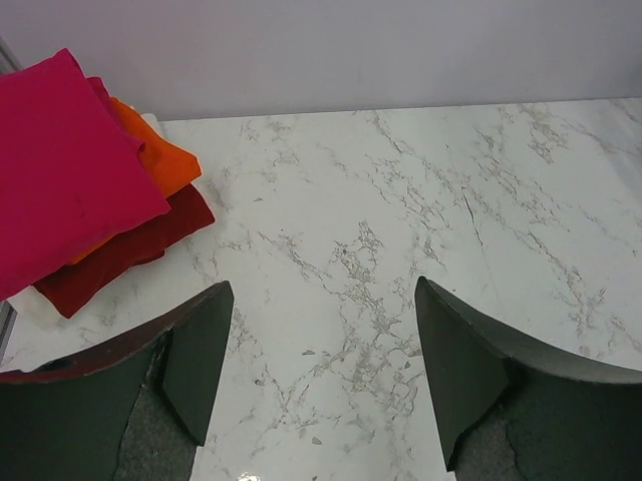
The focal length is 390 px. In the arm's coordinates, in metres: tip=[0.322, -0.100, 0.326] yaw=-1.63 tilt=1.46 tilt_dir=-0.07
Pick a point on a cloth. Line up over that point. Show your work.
Cloth: pixel (76, 187)
Going straight down, the gripper lands at: (320, 424)
Gap right in the picture: about -0.228 m
Gap up in the picture: about 0.177 m
Picture right, in the arm's axes = (cos(yaw), sin(yaw)) = (cos(-1.63), sin(-1.63)) = (-0.059, -0.998)
Picture up, in the arm's axes = (-sin(yaw), cos(yaw)) = (0.998, -0.059)
Move = gap right * picture right + gap up * picture up = -0.228 * (-0.059, -0.998) + 0.177 * (0.998, -0.059) = (0.190, 0.217) m
Goal = tip + move = (0.322, -0.100) + (0.190, 0.217) = (0.512, 0.117) m
Distance to move = sqrt(0.190^2 + 0.217^2) = 0.288 m
Lined up before the move (within 0.02 m)? 0.288 >= 0.02, so no
